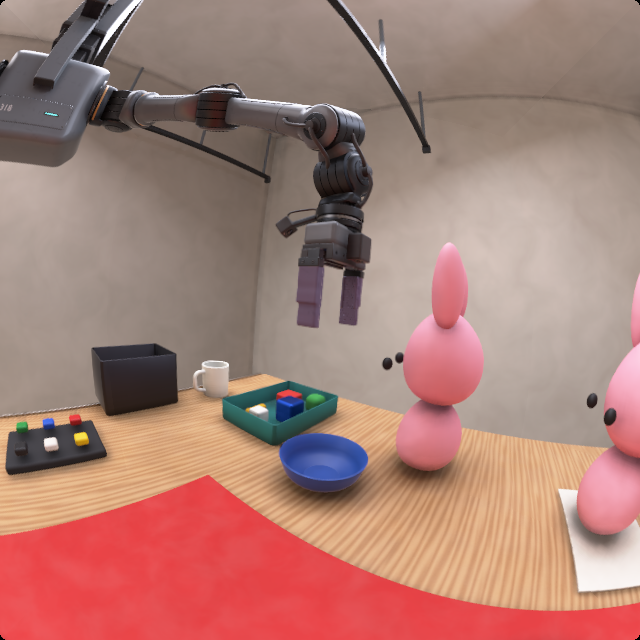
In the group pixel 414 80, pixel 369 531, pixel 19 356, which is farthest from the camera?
pixel 414 80

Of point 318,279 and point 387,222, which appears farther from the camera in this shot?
point 387,222

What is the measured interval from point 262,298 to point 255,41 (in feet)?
8.97

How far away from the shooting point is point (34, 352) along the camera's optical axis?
3.992 ft

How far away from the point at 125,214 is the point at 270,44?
1.90 metres

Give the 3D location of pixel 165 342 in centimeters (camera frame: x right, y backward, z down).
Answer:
(-145.8, -226.6, 21.2)

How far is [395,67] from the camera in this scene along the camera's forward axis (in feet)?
5.15

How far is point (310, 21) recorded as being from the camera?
1.13 m

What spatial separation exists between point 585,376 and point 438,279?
2179mm

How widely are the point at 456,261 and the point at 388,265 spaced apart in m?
2.03

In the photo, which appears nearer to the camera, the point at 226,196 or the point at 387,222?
the point at 387,222

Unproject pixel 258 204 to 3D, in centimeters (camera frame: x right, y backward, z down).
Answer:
(-74.2, -301.1, -139.4)

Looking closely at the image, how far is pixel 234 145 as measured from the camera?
8.332ft

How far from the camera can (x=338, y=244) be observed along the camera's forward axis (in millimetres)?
329

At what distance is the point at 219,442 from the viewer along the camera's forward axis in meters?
0.46

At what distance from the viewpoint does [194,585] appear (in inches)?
5.98

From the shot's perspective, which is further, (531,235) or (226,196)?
(226,196)

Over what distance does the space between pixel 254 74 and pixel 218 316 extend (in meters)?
2.55

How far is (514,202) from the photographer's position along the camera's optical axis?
5.368 ft

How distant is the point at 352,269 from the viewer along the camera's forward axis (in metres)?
0.40

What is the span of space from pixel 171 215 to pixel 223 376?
84.79 inches

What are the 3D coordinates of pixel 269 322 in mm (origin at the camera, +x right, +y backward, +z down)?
(-582, -3087, 29)

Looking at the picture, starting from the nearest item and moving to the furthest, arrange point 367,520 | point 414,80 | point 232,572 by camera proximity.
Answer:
point 232,572, point 367,520, point 414,80
